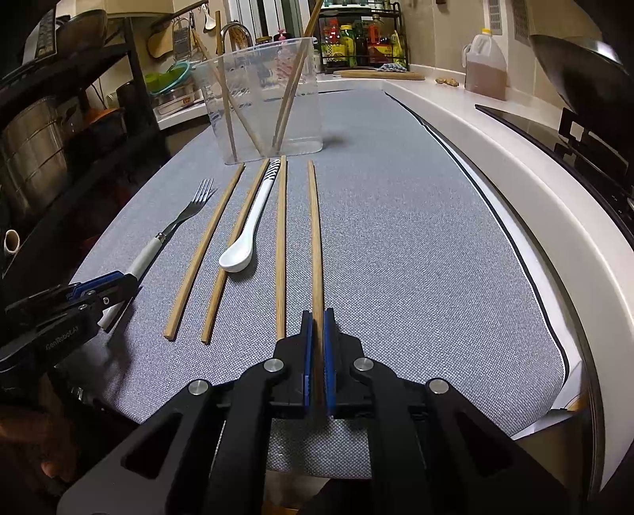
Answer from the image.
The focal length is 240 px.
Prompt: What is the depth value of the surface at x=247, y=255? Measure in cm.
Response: I'd estimate 15.5 centimetres.

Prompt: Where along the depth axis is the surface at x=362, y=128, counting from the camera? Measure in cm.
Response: Its depth is about 34.6 centimetres.

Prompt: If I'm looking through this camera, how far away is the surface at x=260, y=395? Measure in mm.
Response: That's 64 millimetres.

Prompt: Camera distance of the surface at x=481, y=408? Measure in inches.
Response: It's roughly 3.2 inches from the lens.

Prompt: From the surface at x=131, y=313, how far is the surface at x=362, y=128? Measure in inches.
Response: approx 15.3 inches

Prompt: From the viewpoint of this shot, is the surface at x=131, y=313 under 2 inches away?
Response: no

